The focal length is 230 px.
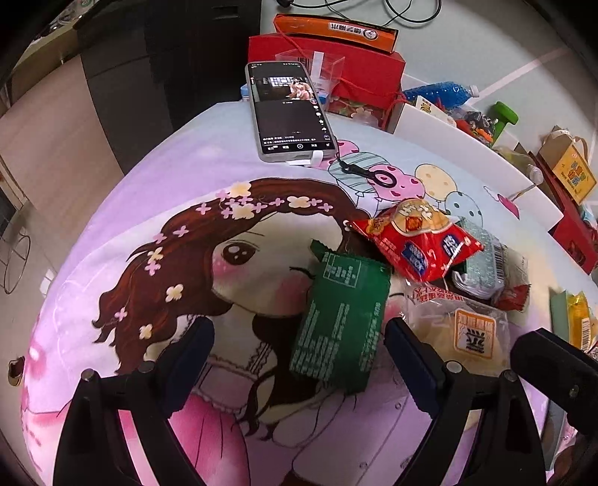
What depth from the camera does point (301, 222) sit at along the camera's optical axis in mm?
163

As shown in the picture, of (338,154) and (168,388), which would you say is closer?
(168,388)

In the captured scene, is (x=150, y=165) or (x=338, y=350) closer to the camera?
(x=338, y=350)

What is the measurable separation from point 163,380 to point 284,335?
7.9 cm

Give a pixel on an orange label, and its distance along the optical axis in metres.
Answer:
[460, 329], 0.097 metres

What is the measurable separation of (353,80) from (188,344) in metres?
0.470

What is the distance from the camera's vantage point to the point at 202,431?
0.094 m

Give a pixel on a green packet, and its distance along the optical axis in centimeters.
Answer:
[340,318], 11.2 centimeters

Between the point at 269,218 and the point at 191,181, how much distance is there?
0.080m

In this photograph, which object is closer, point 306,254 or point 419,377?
point 419,377

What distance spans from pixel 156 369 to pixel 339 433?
0.103 metres

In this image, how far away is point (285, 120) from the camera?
203 millimetres

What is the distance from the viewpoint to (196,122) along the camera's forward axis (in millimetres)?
233

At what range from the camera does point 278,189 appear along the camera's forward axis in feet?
0.592

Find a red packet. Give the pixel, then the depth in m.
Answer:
(415, 239), 0.127 m

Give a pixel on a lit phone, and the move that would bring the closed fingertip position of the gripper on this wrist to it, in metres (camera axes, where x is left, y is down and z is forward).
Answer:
[288, 112], offset (0.010, -0.185, 0.075)

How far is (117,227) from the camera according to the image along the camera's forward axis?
14.6cm

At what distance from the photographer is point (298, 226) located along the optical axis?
0.161m

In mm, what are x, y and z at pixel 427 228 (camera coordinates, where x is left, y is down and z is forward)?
(-81, -18, 128)

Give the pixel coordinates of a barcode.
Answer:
(499,264)

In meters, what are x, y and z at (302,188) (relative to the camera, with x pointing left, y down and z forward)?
(-0.004, -0.057, 0.184)

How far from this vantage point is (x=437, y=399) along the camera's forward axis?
0.058 metres

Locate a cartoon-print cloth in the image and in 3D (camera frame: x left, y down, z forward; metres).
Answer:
(150, 209), at (0.120, -0.039, 0.157)
